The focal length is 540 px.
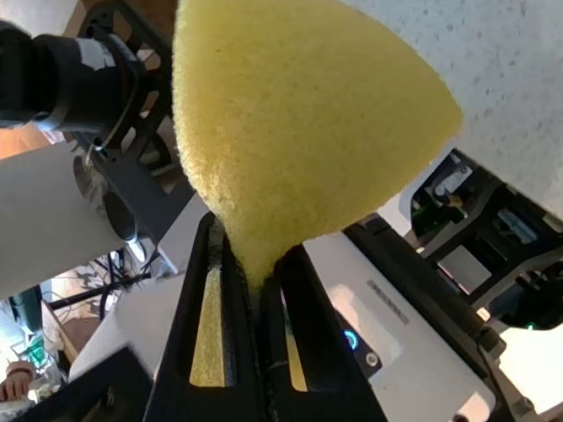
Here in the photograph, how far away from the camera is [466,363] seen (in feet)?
1.338

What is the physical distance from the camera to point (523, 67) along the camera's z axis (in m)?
0.292

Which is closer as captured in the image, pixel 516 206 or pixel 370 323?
pixel 370 323

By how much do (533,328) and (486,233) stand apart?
19.8 cm

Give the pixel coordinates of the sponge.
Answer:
(292, 111)

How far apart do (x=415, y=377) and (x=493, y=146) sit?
0.156 m

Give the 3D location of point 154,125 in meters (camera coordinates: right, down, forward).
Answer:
(-0.123, -0.082, 0.516)

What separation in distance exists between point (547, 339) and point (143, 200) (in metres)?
0.801

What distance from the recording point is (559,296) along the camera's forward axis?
3.467ft

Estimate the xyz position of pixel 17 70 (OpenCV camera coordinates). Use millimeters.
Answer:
(-214, -115, 419)

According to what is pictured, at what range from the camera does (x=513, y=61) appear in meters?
0.294

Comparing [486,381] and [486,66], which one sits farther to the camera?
[486,381]

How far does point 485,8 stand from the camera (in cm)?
29.5

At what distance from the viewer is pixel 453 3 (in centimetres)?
30.4

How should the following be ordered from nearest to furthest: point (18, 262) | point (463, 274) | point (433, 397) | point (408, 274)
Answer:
1. point (433, 397)
2. point (408, 274)
3. point (463, 274)
4. point (18, 262)

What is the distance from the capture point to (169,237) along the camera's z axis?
0.505m

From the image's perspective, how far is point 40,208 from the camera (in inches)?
65.09

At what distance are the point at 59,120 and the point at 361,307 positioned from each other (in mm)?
302
